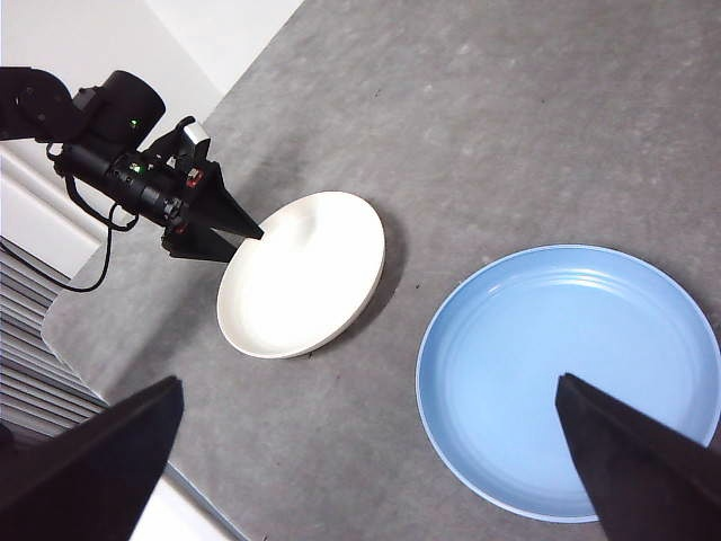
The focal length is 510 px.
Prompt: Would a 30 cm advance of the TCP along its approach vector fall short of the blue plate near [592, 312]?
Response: nope

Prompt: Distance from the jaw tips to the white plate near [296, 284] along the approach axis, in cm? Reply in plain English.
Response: Moving straight along its axis, the tool tip reaches the level of the white plate near [296, 284] after 39.0 cm.

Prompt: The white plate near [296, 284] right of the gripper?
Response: nope

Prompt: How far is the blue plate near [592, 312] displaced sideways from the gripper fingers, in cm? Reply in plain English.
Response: Lining my fingers up with the blue plate near [592, 312] takes a sideways move of 16.3 cm to the right.

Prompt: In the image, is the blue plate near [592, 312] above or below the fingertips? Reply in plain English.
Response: The blue plate near [592, 312] appears above the fingertips in the image.

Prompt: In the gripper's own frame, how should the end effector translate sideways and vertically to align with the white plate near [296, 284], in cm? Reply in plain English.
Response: The in-plane displacement from the gripper axis to the white plate near [296, 284] amounts to 7.7 cm to the left and 13.7 cm down.

